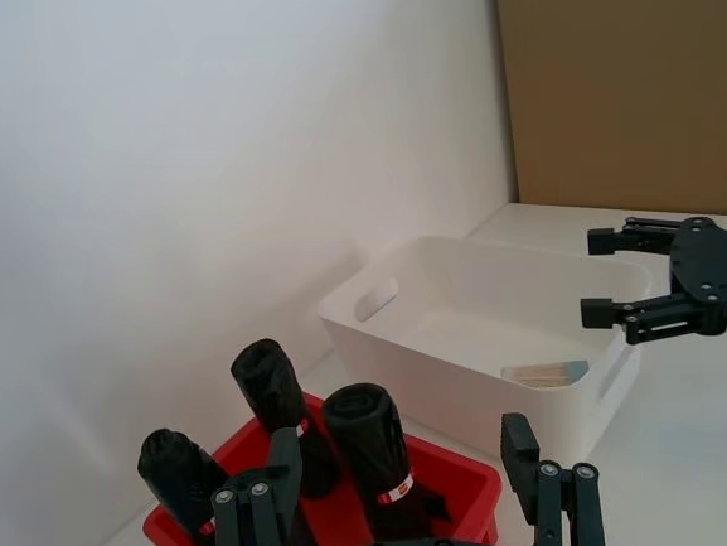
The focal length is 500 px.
farther one between the spot at (x=542, y=56) and the white box @ (x=460, y=387): the spot at (x=542, y=56)
distance from camera to the spot at (x=137, y=134): 455 mm
the spot at (x=56, y=3) or the spot at (x=117, y=434) nearer camera: the spot at (x=56, y=3)
